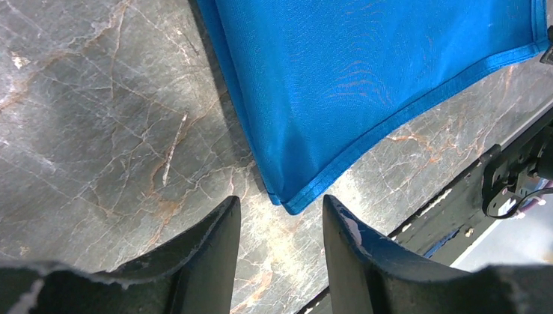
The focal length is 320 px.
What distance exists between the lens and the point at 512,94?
29.0cm

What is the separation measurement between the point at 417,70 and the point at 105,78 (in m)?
0.174

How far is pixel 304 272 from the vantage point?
0.722ft

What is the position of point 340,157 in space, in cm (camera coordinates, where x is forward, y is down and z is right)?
(18.5, 0.0, 3.6)

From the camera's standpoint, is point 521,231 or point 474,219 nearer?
point 474,219

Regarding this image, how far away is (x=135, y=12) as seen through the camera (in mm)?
115

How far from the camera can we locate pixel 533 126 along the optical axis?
336mm

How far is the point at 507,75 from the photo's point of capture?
271 millimetres

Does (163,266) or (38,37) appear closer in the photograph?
(163,266)

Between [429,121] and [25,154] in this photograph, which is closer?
[25,154]

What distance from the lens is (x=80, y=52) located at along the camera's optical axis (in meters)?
0.111

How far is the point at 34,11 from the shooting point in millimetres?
101

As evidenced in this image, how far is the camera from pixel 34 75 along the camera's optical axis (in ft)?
0.349

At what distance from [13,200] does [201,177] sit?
0.226 ft

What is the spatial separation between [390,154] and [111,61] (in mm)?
178

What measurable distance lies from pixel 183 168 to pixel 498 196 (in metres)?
0.333

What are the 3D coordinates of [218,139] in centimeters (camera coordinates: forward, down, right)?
(15.0, -0.8, -2.6)

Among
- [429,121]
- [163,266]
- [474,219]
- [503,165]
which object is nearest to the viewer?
[163,266]

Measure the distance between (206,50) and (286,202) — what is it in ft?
0.277

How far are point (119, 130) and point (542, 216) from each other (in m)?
0.601

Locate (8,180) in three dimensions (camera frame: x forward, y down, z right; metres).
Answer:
(0.113, 0.008, -0.093)

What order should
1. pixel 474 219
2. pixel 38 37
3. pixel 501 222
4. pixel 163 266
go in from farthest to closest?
pixel 501 222, pixel 474 219, pixel 38 37, pixel 163 266

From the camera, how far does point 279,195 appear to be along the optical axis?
0.170 m
